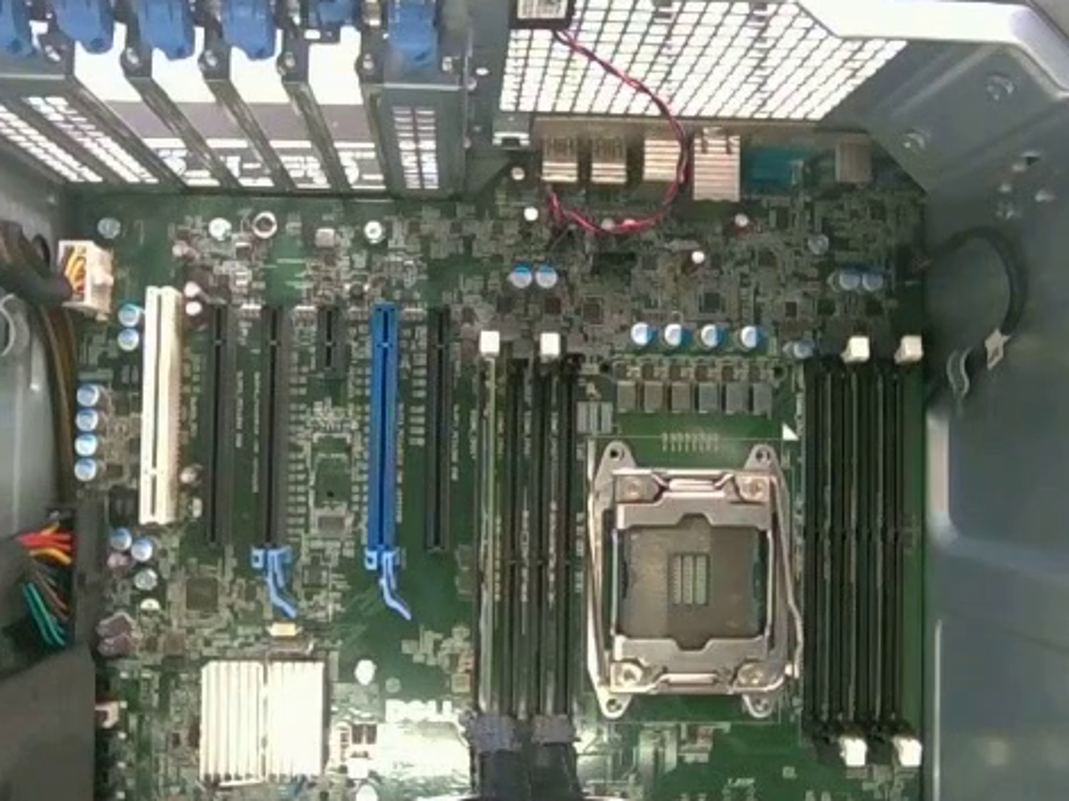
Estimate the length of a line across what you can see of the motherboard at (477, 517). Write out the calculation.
Physical size ≈ 30.5 cm
Opposite edges: (115, 524), (923, 510)
Size in pixels = √((923 − 115)² + (524 − 510)²) = 808 px
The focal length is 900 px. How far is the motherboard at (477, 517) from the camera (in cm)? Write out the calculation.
Depth = focal length × physical size ÷ size in pixels = 900 × 30.5 ÷ 808 = 34.0 cm
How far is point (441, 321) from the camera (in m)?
0.334
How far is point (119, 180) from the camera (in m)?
0.323
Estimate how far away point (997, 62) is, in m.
0.226
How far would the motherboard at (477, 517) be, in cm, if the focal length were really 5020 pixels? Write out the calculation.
Depth = focal length × physical size ÷ size in pixels = 5020 × 30.5 ÷ 808 = 189.5 cm
